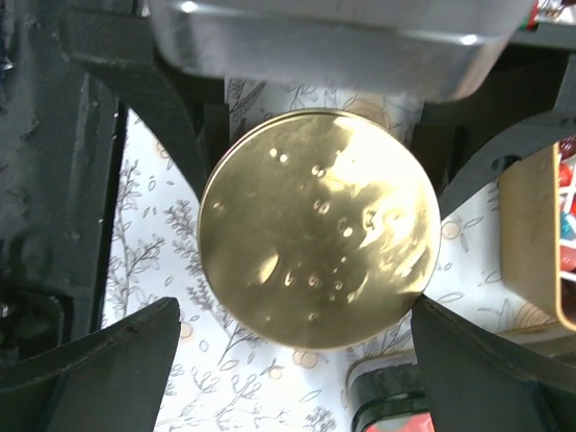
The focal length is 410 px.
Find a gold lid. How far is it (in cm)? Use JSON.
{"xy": [319, 221], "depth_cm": 13.4}
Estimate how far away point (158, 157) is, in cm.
20.4
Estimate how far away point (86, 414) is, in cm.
8.4
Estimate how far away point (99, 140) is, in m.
0.206
